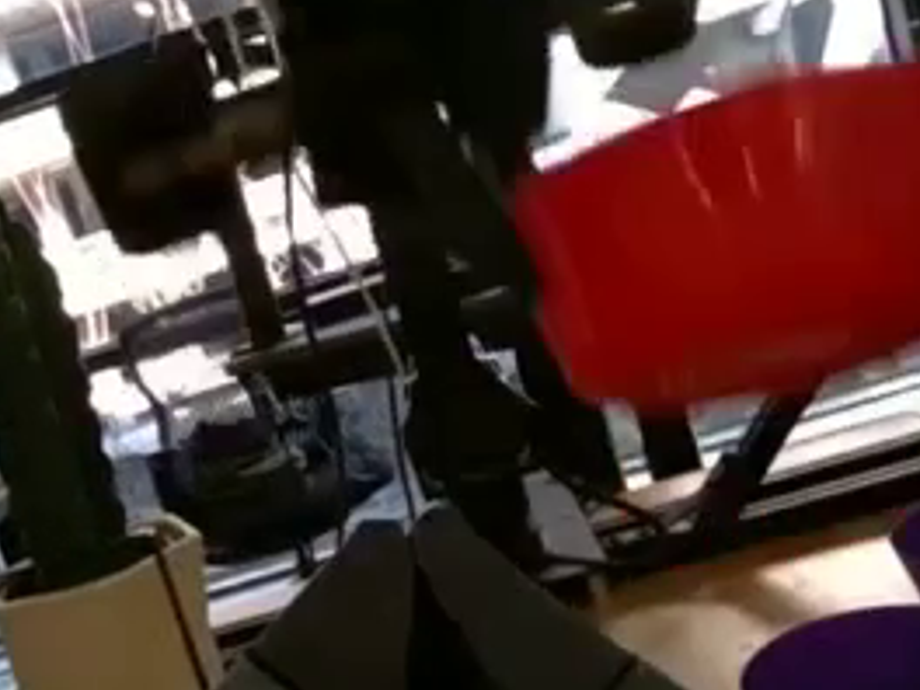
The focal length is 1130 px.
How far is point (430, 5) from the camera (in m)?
0.318
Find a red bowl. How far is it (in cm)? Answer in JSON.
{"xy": [761, 245], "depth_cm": 24.3}
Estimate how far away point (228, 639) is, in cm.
81.4
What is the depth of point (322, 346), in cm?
128.9
